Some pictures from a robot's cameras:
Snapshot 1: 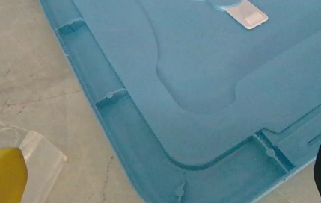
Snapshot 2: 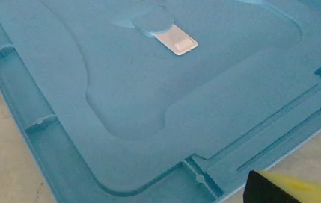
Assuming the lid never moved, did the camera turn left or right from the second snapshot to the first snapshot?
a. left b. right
a
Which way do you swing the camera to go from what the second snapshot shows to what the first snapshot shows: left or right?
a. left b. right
a
